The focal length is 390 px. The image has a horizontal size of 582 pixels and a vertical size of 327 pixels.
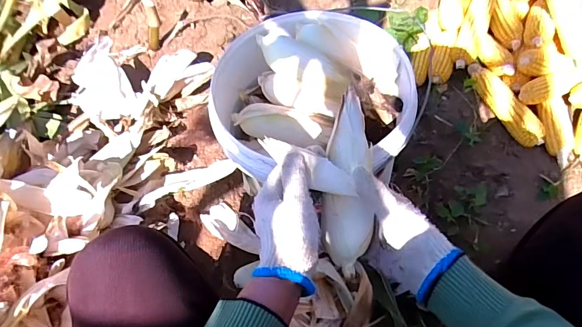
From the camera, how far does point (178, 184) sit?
82.2cm

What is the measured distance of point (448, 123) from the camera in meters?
0.861

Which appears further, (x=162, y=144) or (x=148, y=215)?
(x=162, y=144)

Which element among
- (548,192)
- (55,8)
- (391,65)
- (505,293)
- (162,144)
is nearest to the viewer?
(505,293)

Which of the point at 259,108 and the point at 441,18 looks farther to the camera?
the point at 441,18

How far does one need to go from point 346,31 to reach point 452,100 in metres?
0.360

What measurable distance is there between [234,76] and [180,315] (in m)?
0.411

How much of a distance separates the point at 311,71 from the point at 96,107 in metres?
0.569

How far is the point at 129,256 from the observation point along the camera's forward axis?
34.5cm

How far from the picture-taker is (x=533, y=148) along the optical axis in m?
0.791

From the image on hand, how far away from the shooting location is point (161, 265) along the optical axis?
356mm

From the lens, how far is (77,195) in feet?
2.211

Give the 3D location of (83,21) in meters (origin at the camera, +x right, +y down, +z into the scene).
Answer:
(-0.619, -0.425, 1.155)

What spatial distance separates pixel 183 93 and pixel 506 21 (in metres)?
0.751

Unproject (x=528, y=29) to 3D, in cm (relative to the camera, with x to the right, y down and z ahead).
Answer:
(50.5, -28.4, 82.3)

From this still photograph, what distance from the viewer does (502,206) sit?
747 mm

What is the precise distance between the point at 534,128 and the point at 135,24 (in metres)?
1.026

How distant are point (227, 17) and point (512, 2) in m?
0.732

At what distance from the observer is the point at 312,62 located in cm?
60.2

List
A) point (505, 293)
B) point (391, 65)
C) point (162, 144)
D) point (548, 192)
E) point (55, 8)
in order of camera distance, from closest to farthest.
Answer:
point (505, 293), point (391, 65), point (548, 192), point (162, 144), point (55, 8)

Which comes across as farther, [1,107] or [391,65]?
[1,107]

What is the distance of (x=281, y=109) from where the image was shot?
2.090 ft

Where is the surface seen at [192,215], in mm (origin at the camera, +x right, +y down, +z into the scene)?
(-206, 108, 807)
